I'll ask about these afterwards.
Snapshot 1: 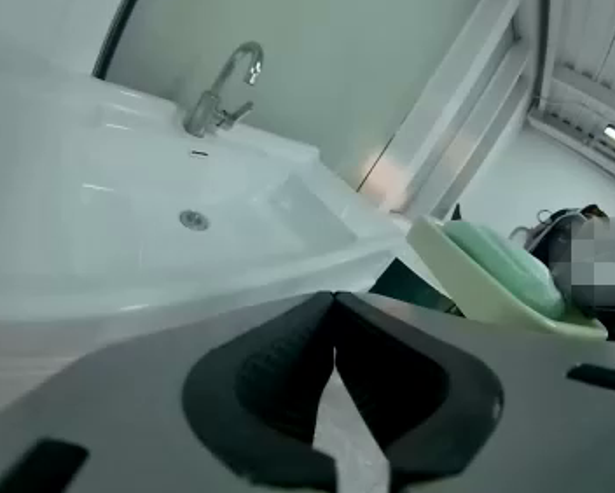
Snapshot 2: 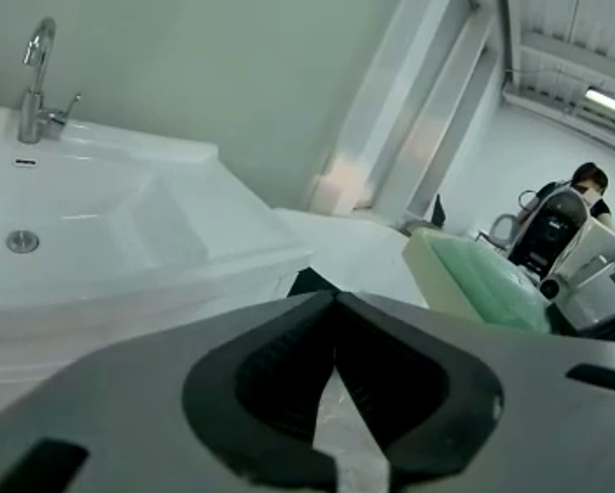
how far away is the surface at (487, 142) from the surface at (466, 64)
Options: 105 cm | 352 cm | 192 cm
192 cm
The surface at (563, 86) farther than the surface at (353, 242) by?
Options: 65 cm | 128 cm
65 cm
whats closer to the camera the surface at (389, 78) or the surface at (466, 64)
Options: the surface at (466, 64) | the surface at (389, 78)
the surface at (389, 78)
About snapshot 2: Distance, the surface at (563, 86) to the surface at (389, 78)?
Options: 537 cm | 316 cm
316 cm
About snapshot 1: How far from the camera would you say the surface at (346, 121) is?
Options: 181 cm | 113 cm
113 cm
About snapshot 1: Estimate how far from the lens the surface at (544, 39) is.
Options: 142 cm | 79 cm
142 cm
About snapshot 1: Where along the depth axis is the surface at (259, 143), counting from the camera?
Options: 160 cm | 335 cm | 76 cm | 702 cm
76 cm
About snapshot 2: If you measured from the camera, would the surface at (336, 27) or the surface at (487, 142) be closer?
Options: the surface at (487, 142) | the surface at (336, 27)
the surface at (336, 27)
